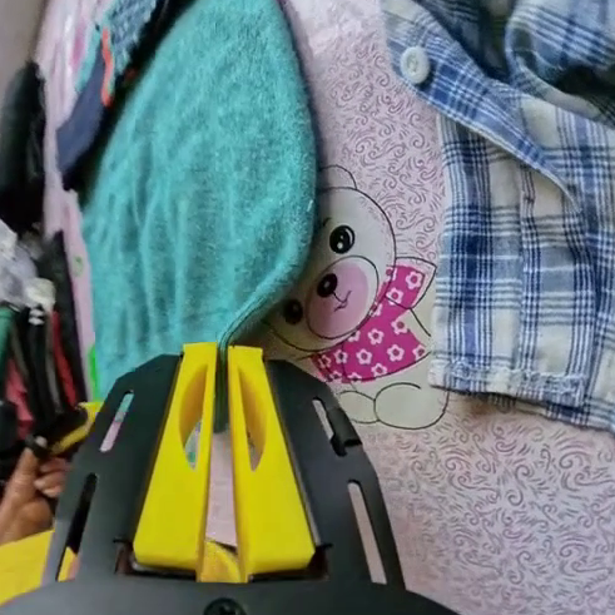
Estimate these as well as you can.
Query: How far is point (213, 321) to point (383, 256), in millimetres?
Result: 121 millimetres
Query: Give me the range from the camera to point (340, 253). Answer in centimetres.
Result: 16.2 centimetres
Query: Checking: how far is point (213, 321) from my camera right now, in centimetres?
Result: 22.0 centimetres
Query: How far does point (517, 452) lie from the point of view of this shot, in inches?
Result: 4.2 inches
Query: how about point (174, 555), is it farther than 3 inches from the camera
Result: no
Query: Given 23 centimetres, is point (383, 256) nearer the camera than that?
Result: yes
